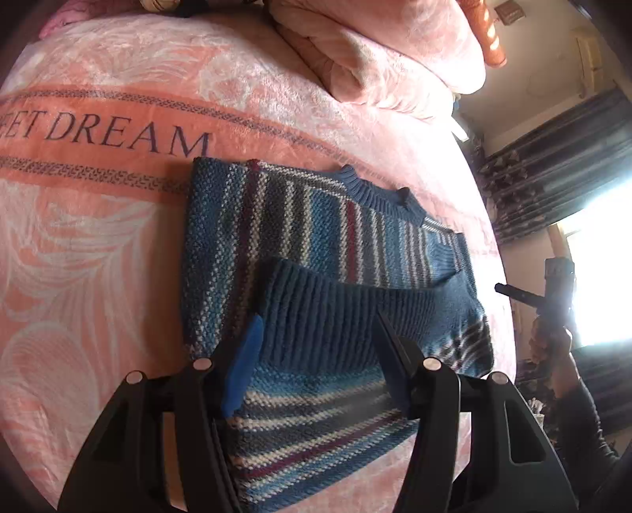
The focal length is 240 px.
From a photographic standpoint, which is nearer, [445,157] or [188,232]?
[188,232]

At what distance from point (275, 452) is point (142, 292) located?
154mm

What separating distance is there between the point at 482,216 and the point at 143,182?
0.94 m

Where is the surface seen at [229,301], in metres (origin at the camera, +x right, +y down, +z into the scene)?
(-0.063, 0.030, 0.166)

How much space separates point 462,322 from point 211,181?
0.41 metres

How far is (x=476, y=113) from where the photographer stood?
67.62 inches

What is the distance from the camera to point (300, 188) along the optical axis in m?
0.23

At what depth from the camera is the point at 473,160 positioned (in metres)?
2.06

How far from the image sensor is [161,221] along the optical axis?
0.540 ft

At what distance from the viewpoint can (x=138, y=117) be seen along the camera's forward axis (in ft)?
0.54

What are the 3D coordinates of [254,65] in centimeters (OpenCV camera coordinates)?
(-9.8, -30.1, 27.8)

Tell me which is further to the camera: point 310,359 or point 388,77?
point 388,77

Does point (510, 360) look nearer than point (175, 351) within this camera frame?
No

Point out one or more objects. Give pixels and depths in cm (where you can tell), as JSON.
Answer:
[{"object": "pink blanket", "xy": [99, 245]}, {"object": "blue striped knit sweater", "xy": [316, 245], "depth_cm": 22.1}, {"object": "collar", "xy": [379, 193], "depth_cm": 33.5}]

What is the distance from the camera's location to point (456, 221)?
0.52 meters

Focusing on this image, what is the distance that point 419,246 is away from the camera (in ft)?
1.06

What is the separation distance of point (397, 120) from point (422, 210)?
27.7cm

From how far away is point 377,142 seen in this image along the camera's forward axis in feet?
1.30
